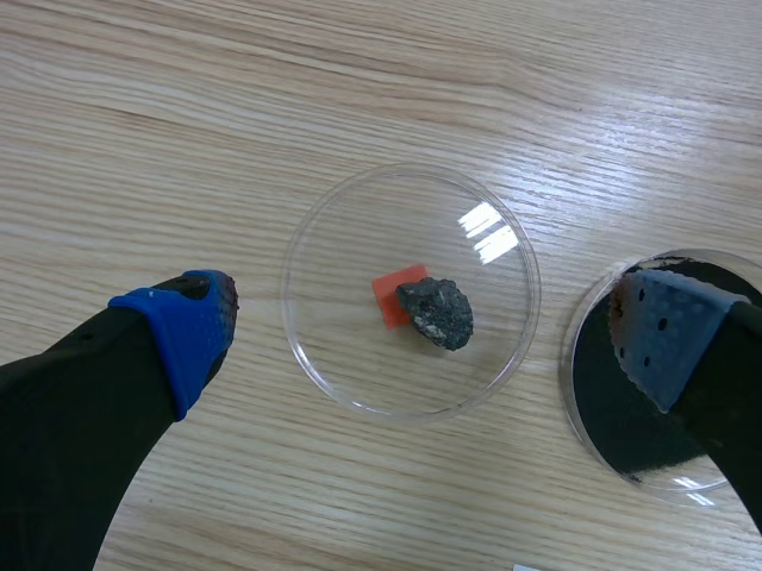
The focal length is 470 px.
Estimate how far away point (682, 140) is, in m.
0.19
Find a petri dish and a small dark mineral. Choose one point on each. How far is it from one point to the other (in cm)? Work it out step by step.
Petri dish: pixel (398, 217), depth ≈ 18.3 cm
Small dark mineral: pixel (437, 308), depth ≈ 16.3 cm
Gap in the image plane ≈ 3.8 cm
Depth gap = 18.3 − 16.3 = 2.0 cm
Total distance = √(gap in the image plane² + depth gap²) = √(3.8² + 2.0²) = 4.3 cm
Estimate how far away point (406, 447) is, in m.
0.17
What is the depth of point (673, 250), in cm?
18.1
